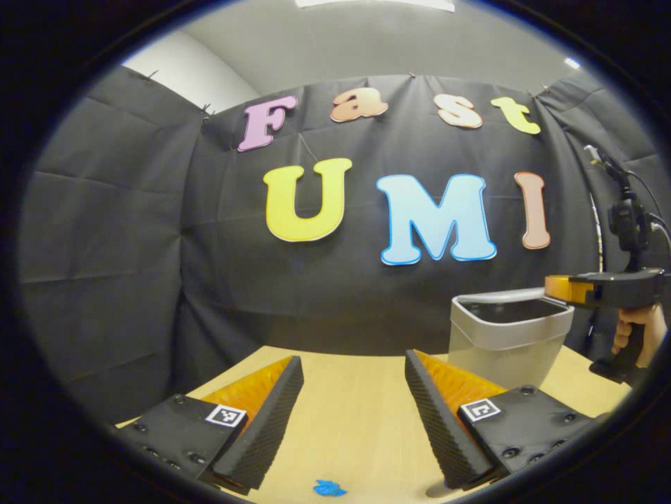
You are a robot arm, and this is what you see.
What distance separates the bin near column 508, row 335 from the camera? It's 241 mm away.
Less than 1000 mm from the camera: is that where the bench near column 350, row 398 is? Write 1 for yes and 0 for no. 1
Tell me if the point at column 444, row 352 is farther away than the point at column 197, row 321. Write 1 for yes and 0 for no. 0
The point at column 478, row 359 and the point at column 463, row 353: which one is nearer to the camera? The point at column 478, row 359 is closer.
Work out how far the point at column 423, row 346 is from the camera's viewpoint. Around 685 mm.
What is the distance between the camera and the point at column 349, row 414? Depth: 395 mm.
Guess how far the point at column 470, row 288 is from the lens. 629 mm, roughly.
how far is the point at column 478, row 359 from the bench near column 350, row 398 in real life 360 mm or so.
